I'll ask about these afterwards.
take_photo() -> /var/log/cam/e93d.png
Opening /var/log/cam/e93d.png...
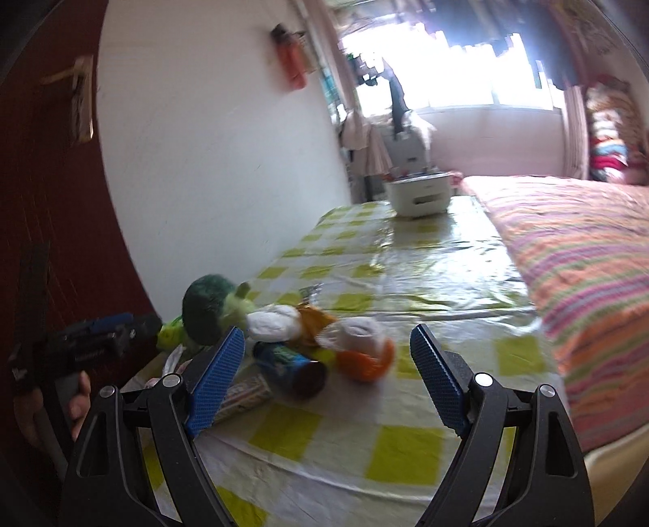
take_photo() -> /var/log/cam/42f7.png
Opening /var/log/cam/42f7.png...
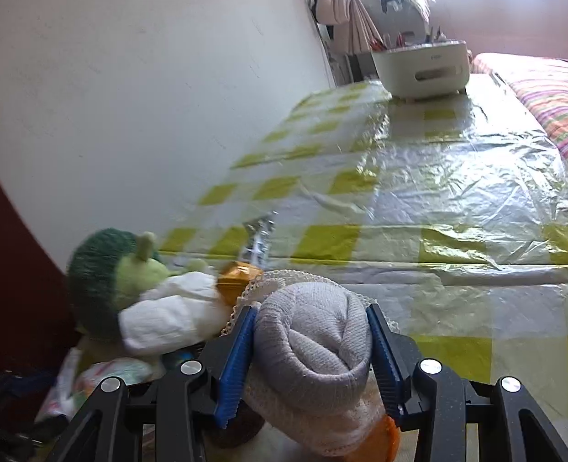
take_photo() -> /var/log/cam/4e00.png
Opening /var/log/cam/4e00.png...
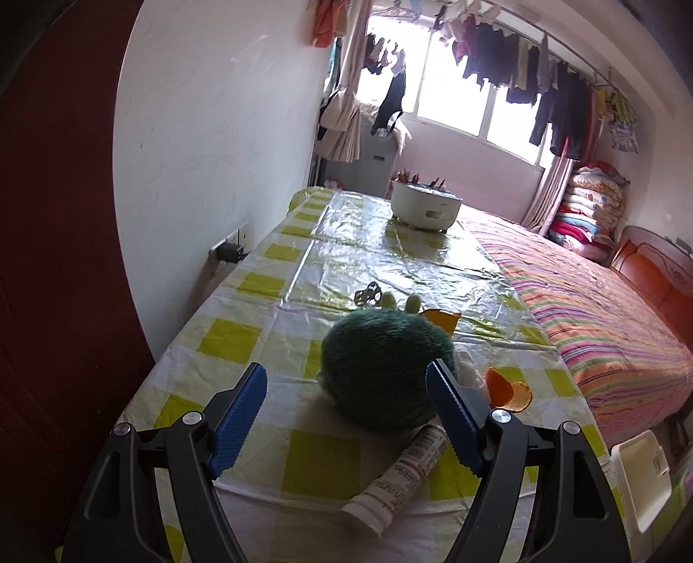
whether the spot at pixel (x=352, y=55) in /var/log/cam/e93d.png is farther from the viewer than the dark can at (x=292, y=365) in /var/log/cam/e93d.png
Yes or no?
Yes.
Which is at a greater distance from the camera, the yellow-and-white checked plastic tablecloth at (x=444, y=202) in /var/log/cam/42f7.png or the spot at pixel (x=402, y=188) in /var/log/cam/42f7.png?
The spot at pixel (x=402, y=188) in /var/log/cam/42f7.png.
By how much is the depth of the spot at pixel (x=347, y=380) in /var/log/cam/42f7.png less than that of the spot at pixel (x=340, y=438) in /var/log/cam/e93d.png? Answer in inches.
3.7 in.
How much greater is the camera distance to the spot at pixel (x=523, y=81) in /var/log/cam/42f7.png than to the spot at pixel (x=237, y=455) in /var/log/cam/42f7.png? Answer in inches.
13.1 in.
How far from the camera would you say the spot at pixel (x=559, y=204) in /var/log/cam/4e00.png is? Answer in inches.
79.9 in.
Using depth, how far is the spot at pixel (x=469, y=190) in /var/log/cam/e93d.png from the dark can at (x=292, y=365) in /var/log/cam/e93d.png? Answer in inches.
47.1 in.
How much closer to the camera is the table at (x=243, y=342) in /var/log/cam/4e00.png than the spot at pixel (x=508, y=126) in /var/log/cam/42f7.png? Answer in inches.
1.7 in.
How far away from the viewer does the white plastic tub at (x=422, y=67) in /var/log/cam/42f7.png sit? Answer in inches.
16.8 in.
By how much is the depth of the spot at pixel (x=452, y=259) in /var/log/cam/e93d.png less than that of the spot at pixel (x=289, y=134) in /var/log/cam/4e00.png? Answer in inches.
21.5 in.
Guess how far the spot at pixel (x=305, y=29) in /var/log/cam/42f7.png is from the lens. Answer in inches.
44.4 in.
